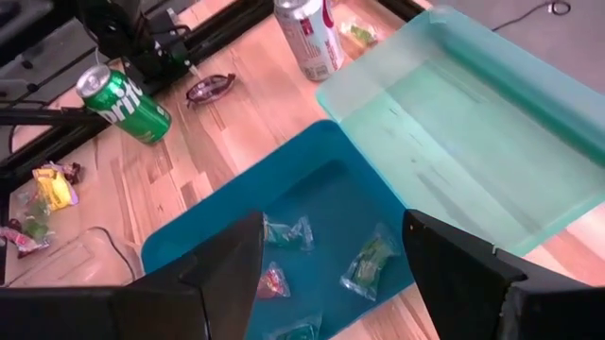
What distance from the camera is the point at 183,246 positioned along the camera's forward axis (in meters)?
0.37

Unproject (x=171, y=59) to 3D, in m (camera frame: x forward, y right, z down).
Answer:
(0.531, -0.238, -0.192)

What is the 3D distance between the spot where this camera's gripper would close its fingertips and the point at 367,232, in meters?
0.23

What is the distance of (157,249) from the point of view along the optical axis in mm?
342

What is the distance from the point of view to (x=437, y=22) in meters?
0.36

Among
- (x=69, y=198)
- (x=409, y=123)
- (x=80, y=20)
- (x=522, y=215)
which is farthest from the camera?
(x=69, y=198)

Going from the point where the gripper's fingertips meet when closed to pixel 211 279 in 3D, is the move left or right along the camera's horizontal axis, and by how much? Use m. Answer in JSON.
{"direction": "left", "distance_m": 0.030}

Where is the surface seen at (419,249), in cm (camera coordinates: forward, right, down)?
(9.3, 3.4, 2.4)

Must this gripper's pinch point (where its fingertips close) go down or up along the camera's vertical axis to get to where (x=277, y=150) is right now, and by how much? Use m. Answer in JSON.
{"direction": "up", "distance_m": 0.040}

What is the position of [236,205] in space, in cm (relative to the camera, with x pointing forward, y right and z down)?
(36.3, -8.5, 4.2)

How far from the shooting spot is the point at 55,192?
49.1 centimetres

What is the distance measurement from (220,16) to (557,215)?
59.2 centimetres

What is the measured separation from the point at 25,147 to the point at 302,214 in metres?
0.58

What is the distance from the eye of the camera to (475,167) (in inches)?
12.86

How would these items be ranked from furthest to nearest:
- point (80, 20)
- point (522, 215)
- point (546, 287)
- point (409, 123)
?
point (80, 20)
point (409, 123)
point (522, 215)
point (546, 287)

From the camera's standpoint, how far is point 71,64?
8.104ft

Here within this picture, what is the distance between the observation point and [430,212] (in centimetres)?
32.2

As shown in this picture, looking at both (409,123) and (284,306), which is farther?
(409,123)

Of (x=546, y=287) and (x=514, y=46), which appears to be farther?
(x=514, y=46)

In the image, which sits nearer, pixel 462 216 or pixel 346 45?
pixel 462 216

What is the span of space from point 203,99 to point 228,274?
46.7 centimetres

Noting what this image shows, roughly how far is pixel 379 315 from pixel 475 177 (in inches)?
6.85

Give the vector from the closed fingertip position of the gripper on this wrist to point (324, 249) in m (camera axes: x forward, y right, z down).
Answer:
(0.228, 0.007, 0.069)

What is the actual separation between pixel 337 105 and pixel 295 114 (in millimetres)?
73

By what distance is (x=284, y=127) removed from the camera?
43.2cm

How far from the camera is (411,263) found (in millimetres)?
99

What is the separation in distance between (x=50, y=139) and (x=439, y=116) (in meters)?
0.68
